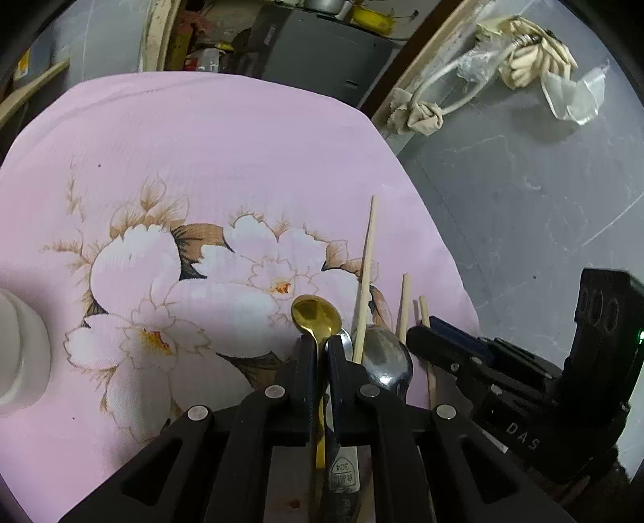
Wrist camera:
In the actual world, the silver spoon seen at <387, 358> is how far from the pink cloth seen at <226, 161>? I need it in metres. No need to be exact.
~0.17m.
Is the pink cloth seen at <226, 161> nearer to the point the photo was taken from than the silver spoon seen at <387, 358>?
No.
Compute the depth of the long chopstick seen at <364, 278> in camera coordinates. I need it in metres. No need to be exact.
~0.16m.
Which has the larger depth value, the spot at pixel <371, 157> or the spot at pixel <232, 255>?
The spot at pixel <371, 157>.
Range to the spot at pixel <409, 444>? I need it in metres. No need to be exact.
~0.05m.
